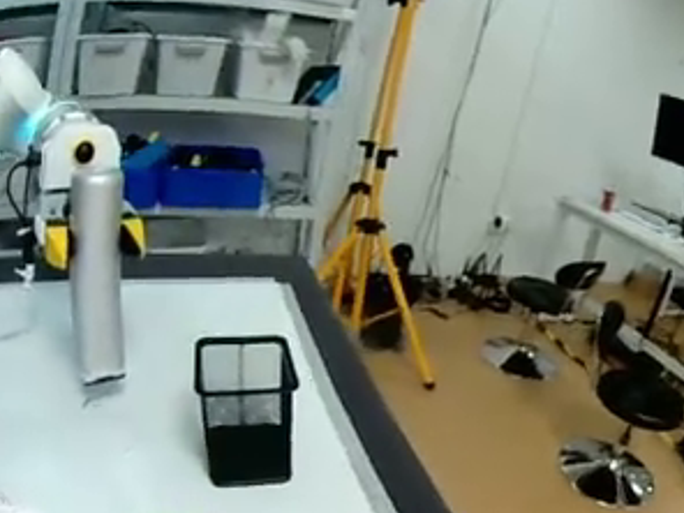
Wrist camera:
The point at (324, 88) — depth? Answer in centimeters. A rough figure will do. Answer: 198
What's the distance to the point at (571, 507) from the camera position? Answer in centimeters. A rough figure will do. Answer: 127
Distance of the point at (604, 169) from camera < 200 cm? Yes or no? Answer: no
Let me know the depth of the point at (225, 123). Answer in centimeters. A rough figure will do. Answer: 235
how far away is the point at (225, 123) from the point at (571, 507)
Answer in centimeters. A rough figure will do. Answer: 224
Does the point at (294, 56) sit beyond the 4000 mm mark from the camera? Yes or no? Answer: no
